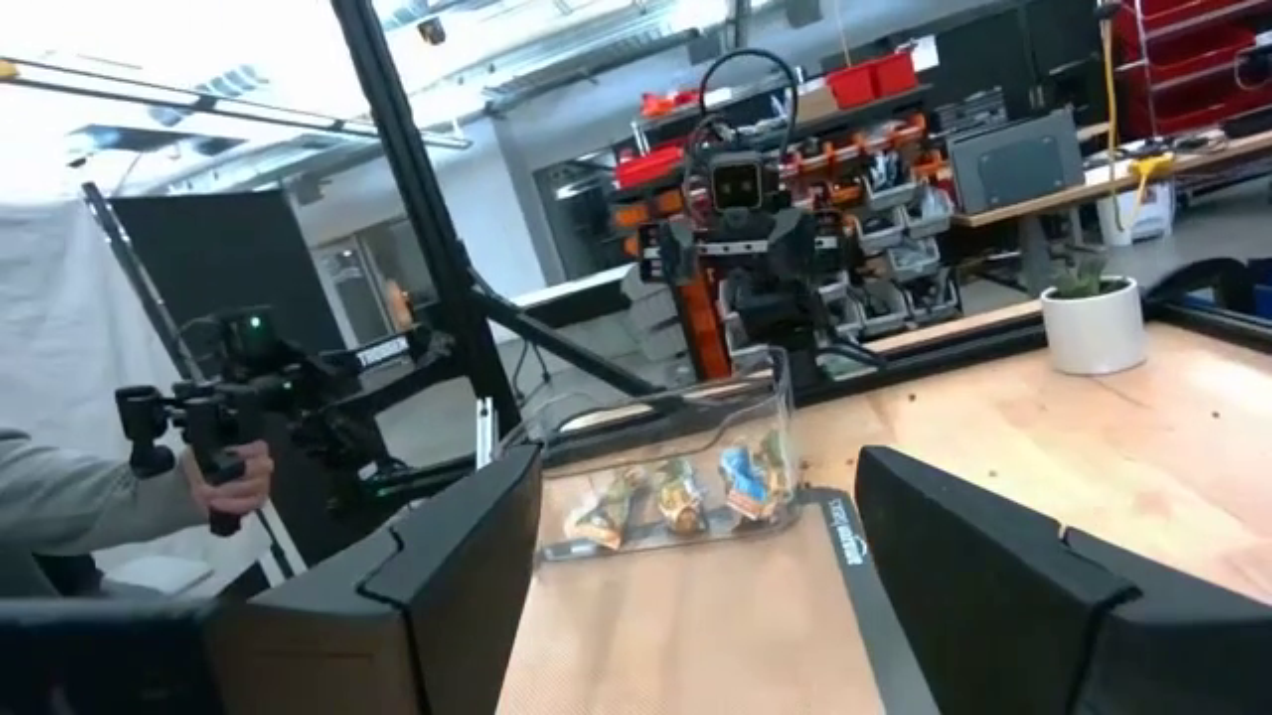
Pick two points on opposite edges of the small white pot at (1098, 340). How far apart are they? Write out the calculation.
True size ≈ 7.2 cm
Edges: (1090, 298), (1104, 374)
Size in pixels = sqrt((1104 - 1090)^2 + (374 - 298)^2) = 77 px
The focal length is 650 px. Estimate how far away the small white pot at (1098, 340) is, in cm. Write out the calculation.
Distance = focal length * true size / size in pixels = 650 * 7.2 / 77 = 60.8 cm
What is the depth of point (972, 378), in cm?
66.7
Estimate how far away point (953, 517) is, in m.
0.079
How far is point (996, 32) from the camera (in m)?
4.057
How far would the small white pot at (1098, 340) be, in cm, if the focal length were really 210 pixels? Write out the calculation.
Distance = focal length * true size / size in pixels = 210 * 7.2 / 77 = 19.6 cm
